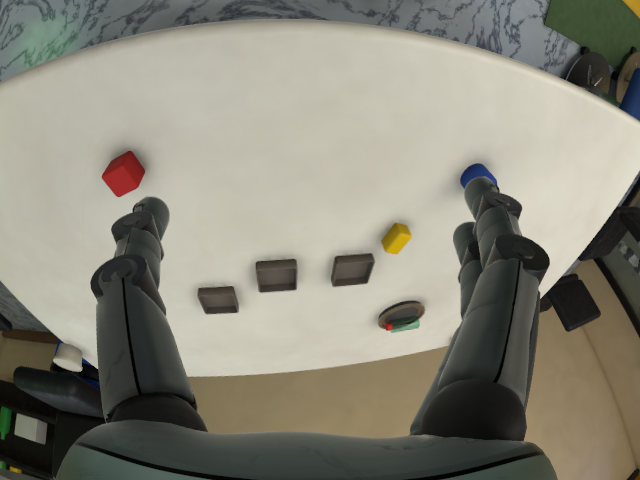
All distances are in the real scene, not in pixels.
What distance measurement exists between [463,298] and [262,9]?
104.7cm

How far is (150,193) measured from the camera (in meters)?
0.377

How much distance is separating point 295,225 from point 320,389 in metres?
1.985

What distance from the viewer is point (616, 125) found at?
386 mm

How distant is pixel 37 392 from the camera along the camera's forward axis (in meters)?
0.871

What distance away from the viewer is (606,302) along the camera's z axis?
218.2cm

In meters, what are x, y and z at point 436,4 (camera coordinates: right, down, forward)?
(0.418, -0.845, 0.803)

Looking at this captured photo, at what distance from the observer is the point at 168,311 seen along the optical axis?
0.597 metres

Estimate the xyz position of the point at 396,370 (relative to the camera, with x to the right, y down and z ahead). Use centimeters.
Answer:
(61.3, 104.5, 222.7)

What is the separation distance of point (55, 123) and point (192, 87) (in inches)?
7.85

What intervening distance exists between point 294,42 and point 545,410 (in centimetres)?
316.6

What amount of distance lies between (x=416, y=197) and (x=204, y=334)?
581 mm

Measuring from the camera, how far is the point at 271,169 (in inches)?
15.27

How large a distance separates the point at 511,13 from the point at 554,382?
3018 millimetres

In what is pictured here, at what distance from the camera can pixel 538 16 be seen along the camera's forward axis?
0.803 metres

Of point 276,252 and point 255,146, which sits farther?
point 276,252

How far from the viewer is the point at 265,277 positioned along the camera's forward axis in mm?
551

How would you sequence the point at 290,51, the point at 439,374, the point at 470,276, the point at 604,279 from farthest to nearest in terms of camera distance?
1. the point at 604,279
2. the point at 290,51
3. the point at 470,276
4. the point at 439,374

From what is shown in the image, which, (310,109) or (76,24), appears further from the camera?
(76,24)

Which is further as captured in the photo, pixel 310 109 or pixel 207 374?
pixel 207 374

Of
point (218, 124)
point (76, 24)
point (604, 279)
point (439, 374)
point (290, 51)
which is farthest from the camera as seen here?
point (604, 279)

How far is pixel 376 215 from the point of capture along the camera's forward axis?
481 mm

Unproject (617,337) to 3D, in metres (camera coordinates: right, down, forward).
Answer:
(3.138, 1.028, 1.978)
